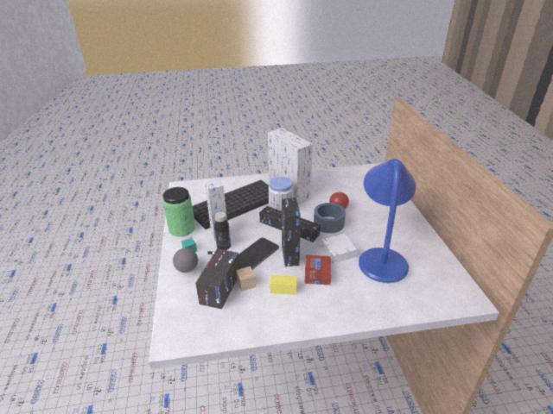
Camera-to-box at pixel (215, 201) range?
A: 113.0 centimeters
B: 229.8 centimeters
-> A: 113.0 centimeters
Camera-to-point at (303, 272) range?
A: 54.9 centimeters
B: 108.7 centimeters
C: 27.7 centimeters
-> B: 108.7 centimeters
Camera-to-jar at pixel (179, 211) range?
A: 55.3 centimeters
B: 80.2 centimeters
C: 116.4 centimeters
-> C: 116.4 centimeters
